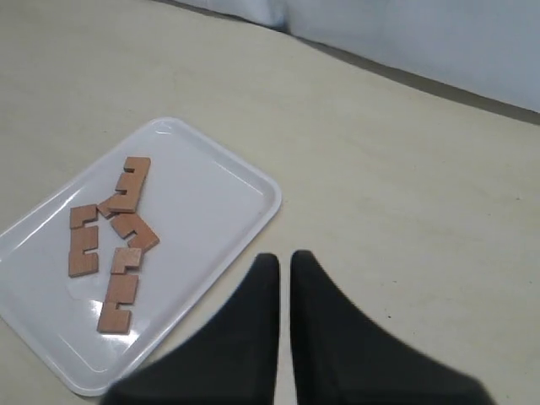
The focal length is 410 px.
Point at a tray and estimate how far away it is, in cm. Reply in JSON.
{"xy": [207, 202], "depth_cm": 44.5}
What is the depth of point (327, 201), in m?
0.453
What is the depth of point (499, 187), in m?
0.472
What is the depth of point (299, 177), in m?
0.471
